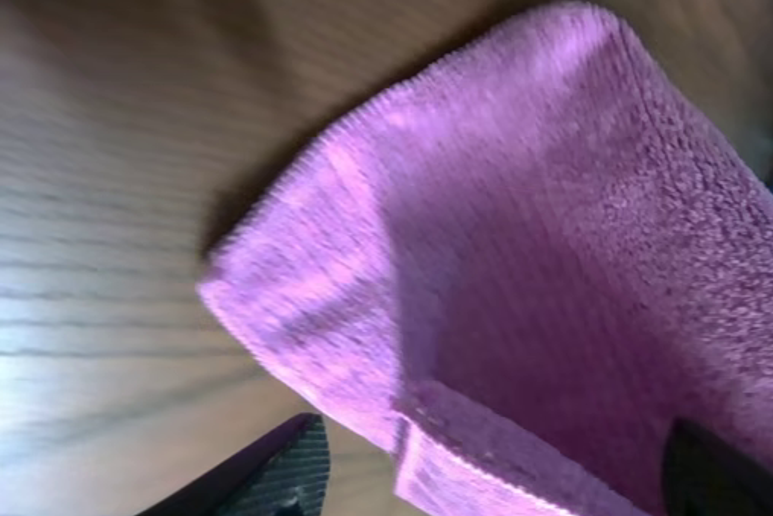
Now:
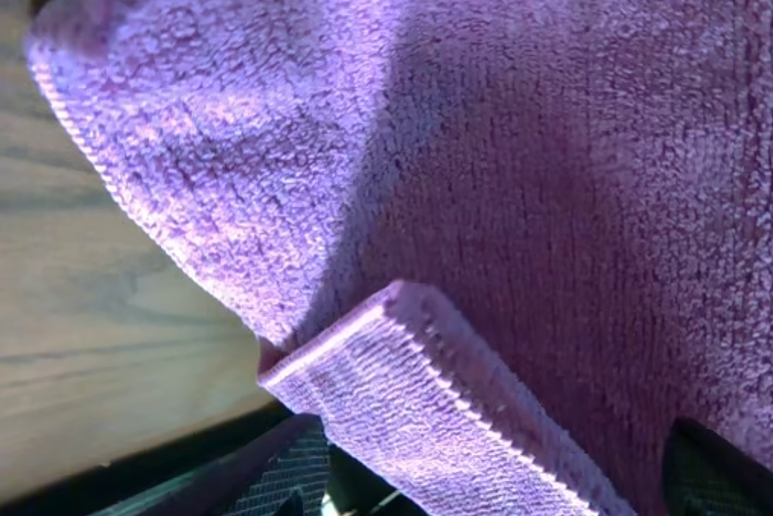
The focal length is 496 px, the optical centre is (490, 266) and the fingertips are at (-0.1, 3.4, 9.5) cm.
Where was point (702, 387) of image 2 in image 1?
[710, 383]
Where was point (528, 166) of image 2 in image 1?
[529, 260]
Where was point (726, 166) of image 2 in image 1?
[650, 201]
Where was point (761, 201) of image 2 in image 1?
[680, 216]
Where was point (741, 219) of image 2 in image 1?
[675, 235]
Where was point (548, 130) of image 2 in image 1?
[531, 228]
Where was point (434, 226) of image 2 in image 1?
[481, 328]
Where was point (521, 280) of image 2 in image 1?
[557, 348]
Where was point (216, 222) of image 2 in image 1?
[324, 365]
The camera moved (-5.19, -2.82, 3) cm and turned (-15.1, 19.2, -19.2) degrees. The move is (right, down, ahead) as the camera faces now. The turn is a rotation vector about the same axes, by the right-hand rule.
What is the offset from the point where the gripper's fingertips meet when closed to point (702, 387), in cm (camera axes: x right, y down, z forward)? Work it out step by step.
In image 1: (710, 383)
Lens distortion: small
Corrected for the turn = (710, 383) rotated by (15.1, -19.2, 19.2) degrees = (505, 280)
Disparity in x = 505 - 702 = -197 px
Pixels from centre = 505 - 490 = 15 px
Depth = (focal length * move right - pixels from centre * move ahead) / disparity = (496 * (-5.19) - 15 * 3) / (-197) = (-2574.24 - 45) / (-197) = -2619.24 / (-197) = 13.3 cm
Right of the camera = (x - centre x) * depth / focal length = (702 - 490) * 13.3 / 496 = 5.7 cm
Down from the camera = (y - centre y) * depth / focal length = (387 - 266) * 13.3 / 496 = 3.2 cm
Offset = (right, down, depth) - fingertips = (5.7, 3.2, 13.3) - (-0.1, 3.4, 9.5) = (5.8, -0.2, 3.8) cm
Between the fingers? no
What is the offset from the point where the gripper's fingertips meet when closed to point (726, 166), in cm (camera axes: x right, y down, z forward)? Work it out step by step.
In image 1: (650, 201)
Lens distortion: small
Corrected for the turn = (650, 201) rotated by (15.1, -19.2, 19.2) degrees = (519, 100)
Disparity in x = 519 - 726 = -207 px
Pixels from centre = 519 - 490 = 29 px
Depth = (focal length * move right - pixels from centre * move ahead) / disparity = (496 * (-5.19) - 29 * 3) / (-207) = (-2574.24 - 87) / (-207) = -2661.24 / (-207) = 12.9 cm
Right of the camera = (x - centre x) * depth / focal length = (726 - 490) * 12.9 / 496 = 6.1 cm
Down from the camera = (y - centre y) * depth / focal length = (166 - 266) * 12.9 / 496 = -2.6 cm
Offset = (right, down, depth) - fingertips = (6.1, -2.6, 12.9) - (-0.1, 3.4, 9.5) = (6.2, -6.0, 3.4) cm
Between the fingers? no
